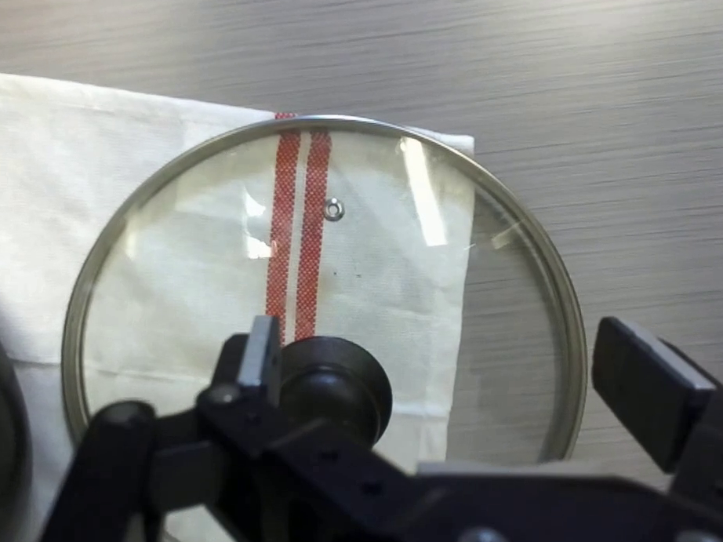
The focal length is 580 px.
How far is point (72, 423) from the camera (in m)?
0.28
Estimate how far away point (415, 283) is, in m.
0.27
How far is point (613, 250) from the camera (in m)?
0.27
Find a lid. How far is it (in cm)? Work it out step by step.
Position in the image: (323, 221)
Edge pixels: (84, 265), (578, 310)
Apparent size = sqrt((578 - 84)^2 + (310 - 265)^2) = 496 px
Physical size: about 23.2 cm
Depth = focal length * physical size / apparent size = 580 * 23.2 / 496 = 27.1 cm
